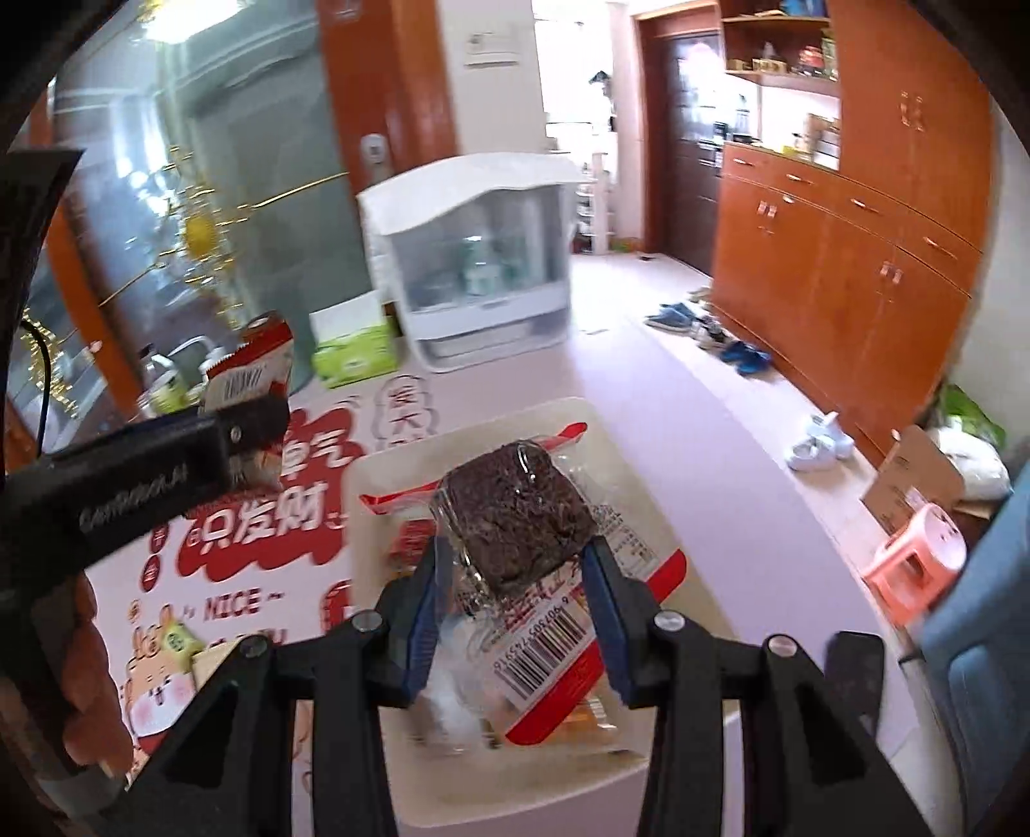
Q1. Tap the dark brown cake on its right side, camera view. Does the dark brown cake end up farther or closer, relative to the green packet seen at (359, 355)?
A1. closer

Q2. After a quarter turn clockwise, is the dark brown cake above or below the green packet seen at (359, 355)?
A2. below

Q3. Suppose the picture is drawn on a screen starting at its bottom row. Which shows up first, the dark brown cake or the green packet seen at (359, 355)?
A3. the dark brown cake

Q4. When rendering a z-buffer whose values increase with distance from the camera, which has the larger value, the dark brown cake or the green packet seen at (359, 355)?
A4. the green packet

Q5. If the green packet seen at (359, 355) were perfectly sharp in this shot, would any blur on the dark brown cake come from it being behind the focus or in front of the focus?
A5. in front of the focus

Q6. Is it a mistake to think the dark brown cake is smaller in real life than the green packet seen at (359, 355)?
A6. no

